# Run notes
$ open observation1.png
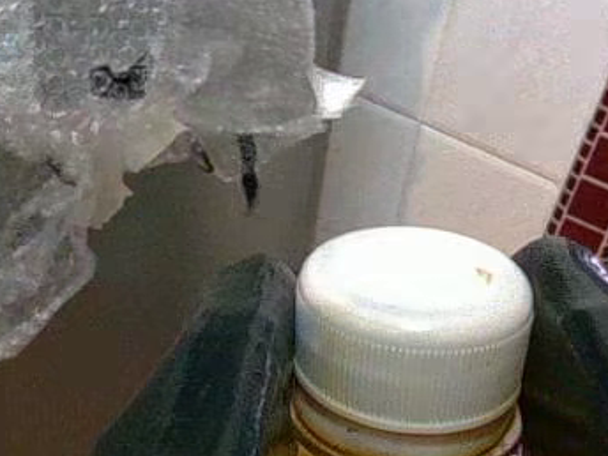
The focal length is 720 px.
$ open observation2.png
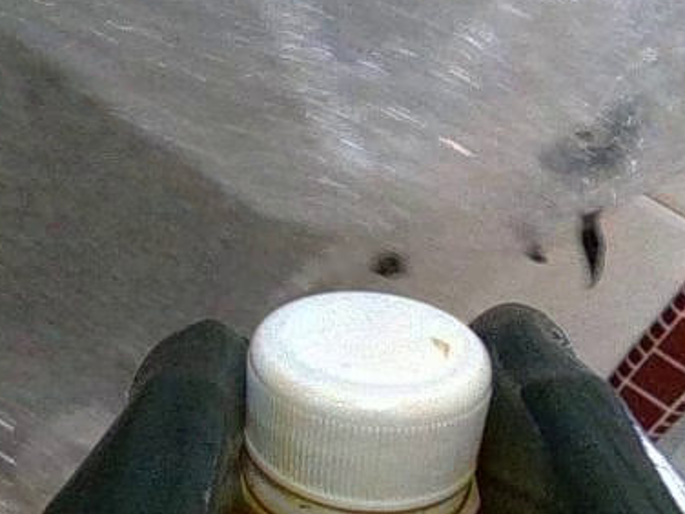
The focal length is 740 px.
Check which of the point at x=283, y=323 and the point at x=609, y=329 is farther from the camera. the point at x=609, y=329
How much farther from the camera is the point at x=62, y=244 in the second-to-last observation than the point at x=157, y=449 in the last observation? 34.3 centimetres
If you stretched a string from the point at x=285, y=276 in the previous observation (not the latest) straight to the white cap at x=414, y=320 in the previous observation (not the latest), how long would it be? ~2.0 centimetres
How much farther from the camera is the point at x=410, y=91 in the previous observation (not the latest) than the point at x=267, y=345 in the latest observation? 72.9 centimetres
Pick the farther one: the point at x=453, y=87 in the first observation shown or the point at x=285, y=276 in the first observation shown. the point at x=453, y=87 in the first observation shown
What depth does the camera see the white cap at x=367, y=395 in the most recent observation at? ~7.2 centimetres
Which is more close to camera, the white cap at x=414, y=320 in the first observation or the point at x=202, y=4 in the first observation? the white cap at x=414, y=320 in the first observation
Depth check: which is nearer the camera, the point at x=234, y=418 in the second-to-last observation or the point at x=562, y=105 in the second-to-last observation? the point at x=234, y=418 in the second-to-last observation
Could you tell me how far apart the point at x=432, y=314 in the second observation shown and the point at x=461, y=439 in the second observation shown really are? ~1.7 centimetres
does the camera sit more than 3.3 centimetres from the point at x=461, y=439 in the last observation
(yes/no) yes
